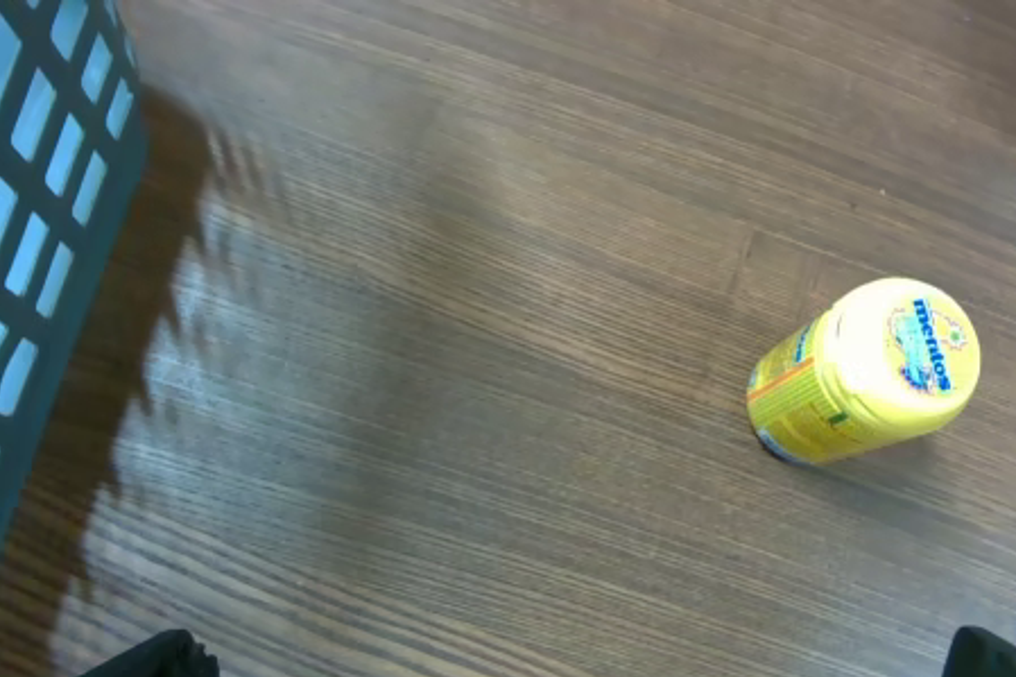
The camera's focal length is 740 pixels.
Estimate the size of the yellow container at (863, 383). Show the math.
Real size ≈ 9.6 cm
Edges: (755, 429), (969, 322)
Size in the image = √((969 - 755)² + (429 - 322)²) = 239 px
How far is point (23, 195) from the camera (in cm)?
22.1
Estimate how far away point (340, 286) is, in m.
0.322
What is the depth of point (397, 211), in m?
0.334
